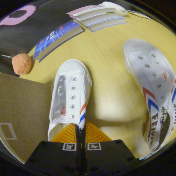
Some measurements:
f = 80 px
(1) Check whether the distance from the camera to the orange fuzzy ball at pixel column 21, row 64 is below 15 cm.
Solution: No
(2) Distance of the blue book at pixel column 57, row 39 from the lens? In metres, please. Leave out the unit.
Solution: 0.237
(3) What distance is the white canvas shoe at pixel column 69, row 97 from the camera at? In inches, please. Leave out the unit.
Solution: 5.7
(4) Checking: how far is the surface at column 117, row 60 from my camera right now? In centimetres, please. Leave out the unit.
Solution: 16.3
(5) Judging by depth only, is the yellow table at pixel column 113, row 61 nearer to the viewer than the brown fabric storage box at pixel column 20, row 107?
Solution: No
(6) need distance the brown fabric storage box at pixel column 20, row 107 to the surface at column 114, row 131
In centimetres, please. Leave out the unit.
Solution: 19.2
